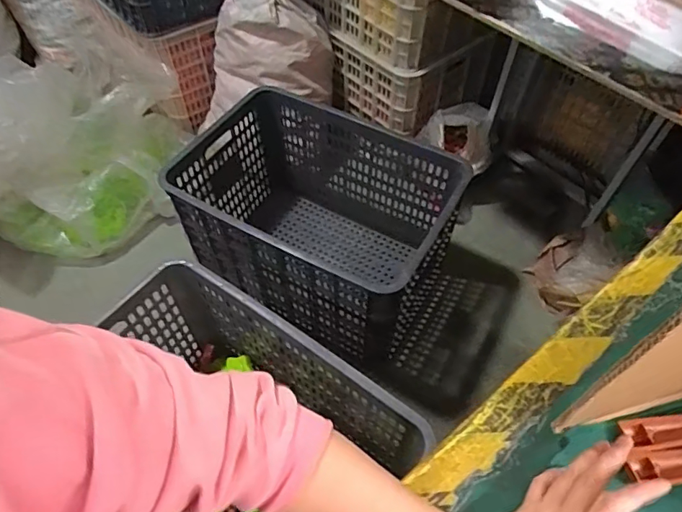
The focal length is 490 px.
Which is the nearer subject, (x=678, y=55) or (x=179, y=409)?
(x=179, y=409)

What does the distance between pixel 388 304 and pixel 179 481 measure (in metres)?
0.72

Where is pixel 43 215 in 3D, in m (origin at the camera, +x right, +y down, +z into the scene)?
(-0.749, -0.103, 1.225)

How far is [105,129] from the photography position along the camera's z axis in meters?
1.21

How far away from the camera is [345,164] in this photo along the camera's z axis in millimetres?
1424

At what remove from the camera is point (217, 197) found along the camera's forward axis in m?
1.27

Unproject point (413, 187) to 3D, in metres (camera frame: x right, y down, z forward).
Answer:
(0.192, -0.181, 1.291)

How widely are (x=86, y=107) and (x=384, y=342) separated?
0.93 meters

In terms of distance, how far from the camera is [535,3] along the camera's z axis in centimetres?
91.6

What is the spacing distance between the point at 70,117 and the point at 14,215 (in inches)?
11.67

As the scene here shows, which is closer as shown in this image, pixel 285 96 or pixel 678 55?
pixel 678 55

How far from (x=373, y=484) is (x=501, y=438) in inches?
6.00

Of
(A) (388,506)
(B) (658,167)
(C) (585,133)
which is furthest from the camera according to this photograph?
(C) (585,133)

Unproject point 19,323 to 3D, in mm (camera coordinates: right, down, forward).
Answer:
(-145, 30, 220)

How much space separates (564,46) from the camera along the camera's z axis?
85.4 centimetres

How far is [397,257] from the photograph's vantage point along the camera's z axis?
4.680ft

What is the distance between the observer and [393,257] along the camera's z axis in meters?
1.43

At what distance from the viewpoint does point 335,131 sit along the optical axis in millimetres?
1356

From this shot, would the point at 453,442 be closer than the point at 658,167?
Yes

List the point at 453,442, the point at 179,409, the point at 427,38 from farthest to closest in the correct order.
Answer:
the point at 427,38
the point at 453,442
the point at 179,409

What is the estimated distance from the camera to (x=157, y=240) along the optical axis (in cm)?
138.0

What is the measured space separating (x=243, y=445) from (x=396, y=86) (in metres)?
1.28

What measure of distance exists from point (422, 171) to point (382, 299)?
417mm
